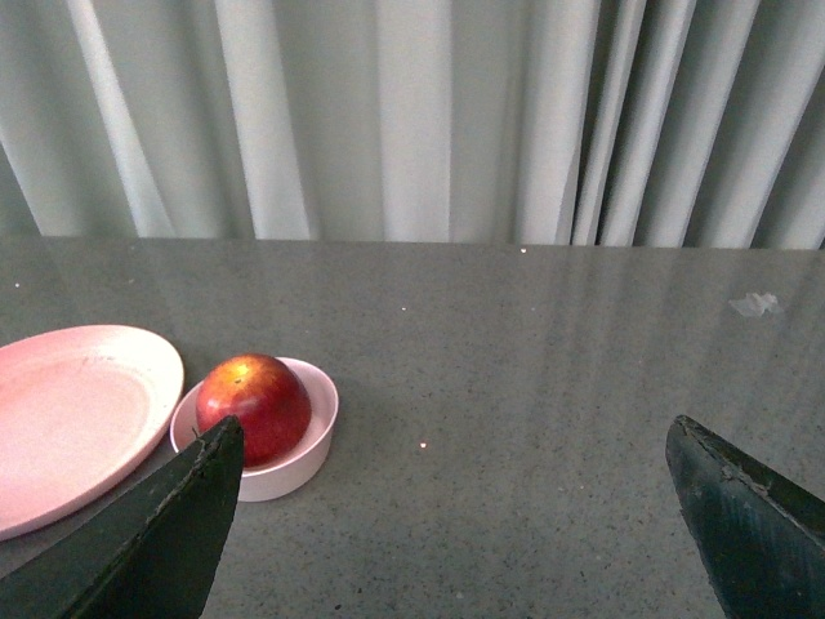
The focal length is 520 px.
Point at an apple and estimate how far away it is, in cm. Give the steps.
Position in the image: (253, 387)
Edges: (210, 371), (298, 441)
Apparent span = √((298 − 210)² + (441 − 371)²) = 112 px
True span ≈ 7.9 cm
Distance from the camera = focal length × true span / apparent span = 520 × 7.9 / 112 = 36.7 cm
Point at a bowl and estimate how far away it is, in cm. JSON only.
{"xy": [264, 482], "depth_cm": 34.4}
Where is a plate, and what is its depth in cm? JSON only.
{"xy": [90, 393], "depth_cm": 45.8}
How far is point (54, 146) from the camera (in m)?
0.700
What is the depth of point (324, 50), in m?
0.614
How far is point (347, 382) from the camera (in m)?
0.477
